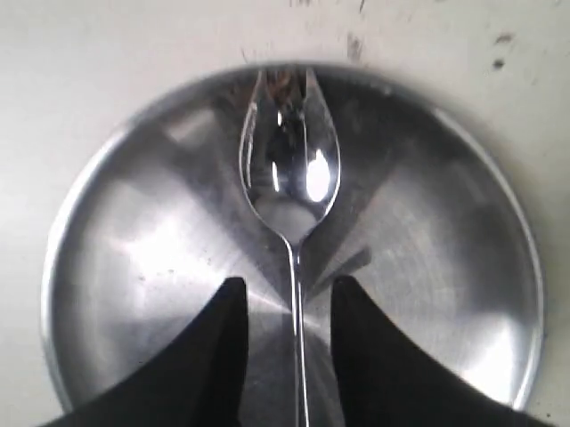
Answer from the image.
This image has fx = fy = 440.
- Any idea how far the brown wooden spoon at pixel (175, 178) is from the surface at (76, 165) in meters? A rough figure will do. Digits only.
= Not in frame
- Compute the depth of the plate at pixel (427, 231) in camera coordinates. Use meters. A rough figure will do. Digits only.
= 0.18
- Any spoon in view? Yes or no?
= Yes
